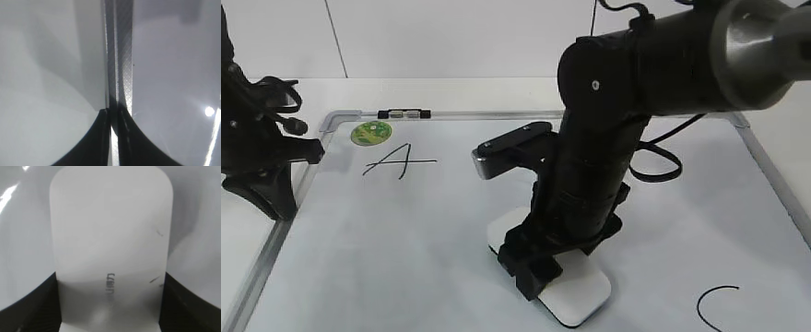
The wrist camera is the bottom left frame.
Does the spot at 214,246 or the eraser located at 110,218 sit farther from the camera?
That's the spot at 214,246.
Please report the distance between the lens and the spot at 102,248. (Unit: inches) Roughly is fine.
I'd estimate 3 inches.
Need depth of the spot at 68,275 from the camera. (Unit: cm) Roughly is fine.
It's roughly 9 centimeters from the lens.
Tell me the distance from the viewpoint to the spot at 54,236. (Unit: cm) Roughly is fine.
I'd estimate 9 centimeters.
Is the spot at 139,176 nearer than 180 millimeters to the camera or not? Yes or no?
yes
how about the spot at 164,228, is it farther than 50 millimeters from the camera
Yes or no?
yes
